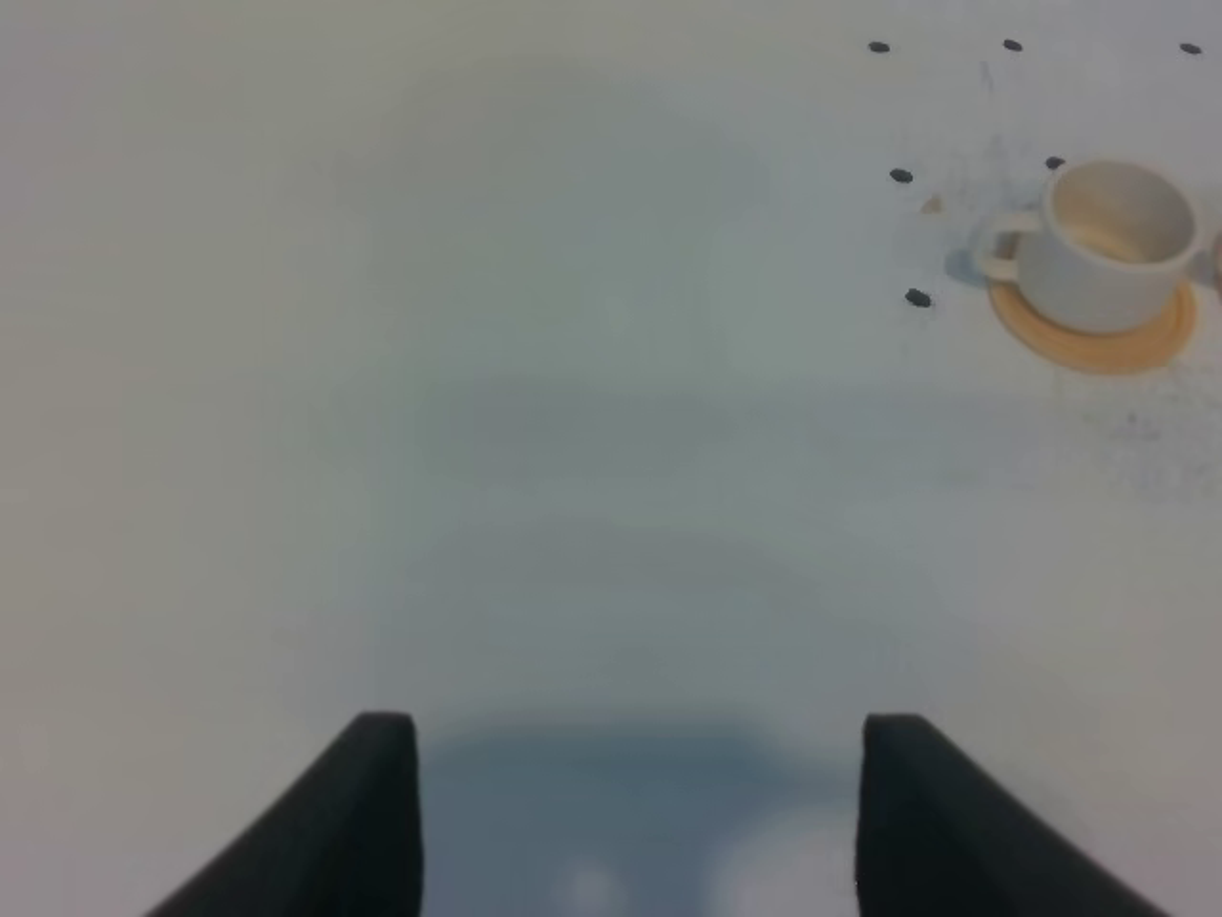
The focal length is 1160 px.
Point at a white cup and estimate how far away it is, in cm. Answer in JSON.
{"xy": [1110, 239], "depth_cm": 39.8}
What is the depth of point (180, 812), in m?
0.296
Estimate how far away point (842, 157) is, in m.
0.446
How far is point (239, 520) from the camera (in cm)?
34.8
